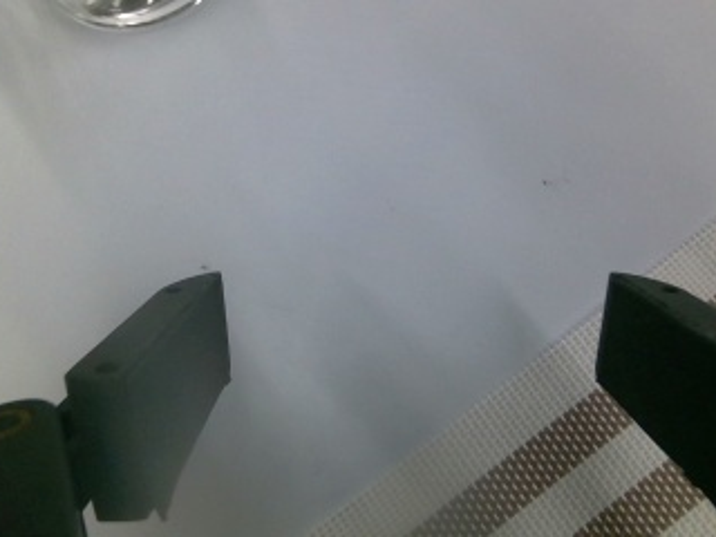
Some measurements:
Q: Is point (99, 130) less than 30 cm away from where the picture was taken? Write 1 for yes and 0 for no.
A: 1
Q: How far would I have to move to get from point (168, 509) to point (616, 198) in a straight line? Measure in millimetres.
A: It comes to 143 mm.
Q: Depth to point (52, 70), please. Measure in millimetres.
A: About 150 mm from the camera.
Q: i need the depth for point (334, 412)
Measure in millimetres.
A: 124 mm or so.
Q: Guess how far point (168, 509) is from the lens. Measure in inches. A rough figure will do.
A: The camera is 5 in from point (168, 509).
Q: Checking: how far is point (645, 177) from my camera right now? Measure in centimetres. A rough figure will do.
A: 13 cm, roughly.
